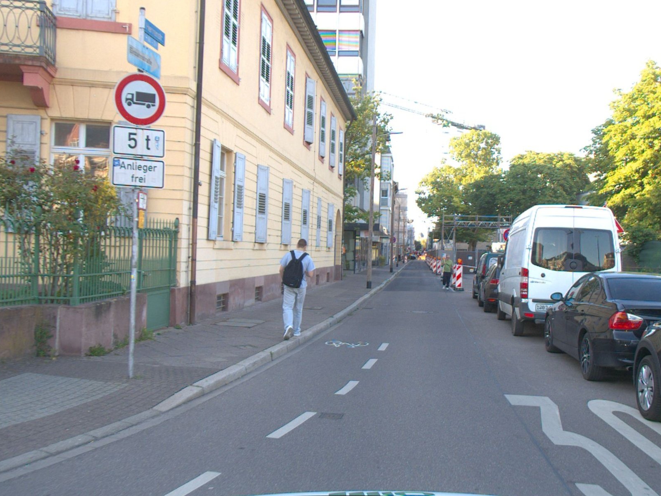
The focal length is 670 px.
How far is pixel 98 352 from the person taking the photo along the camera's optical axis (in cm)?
928

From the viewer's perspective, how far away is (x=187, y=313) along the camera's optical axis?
42.5 feet

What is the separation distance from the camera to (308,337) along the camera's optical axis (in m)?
12.5

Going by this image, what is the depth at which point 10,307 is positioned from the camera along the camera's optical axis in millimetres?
8245

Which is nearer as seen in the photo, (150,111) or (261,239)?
(150,111)

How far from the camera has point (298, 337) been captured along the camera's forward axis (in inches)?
464

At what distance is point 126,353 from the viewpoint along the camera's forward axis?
917 centimetres

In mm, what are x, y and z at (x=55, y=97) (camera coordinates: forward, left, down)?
(12297, 5032, -2618)

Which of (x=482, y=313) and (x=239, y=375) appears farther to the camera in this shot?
(x=482, y=313)

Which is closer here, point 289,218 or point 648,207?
point 289,218

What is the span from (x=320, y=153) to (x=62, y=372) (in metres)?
22.2

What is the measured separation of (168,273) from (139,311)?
5.73 feet

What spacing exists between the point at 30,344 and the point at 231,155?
8127 millimetres

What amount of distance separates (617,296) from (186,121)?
821 centimetres

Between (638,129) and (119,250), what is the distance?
143ft

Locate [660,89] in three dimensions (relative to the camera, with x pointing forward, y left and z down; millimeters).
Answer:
(44593, -22323, -10227)

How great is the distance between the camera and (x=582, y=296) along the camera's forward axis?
32.1 feet

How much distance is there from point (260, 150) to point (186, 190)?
234 inches

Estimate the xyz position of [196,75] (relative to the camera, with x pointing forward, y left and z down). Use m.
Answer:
(13.12, 2.62, -3.23)

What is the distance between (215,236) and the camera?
1450 centimetres

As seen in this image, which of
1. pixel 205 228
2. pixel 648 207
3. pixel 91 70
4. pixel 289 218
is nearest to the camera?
pixel 91 70

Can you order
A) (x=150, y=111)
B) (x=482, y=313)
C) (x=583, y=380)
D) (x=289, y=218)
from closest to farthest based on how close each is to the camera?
(x=150, y=111) → (x=583, y=380) → (x=482, y=313) → (x=289, y=218)

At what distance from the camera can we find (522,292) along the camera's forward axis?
1323 centimetres
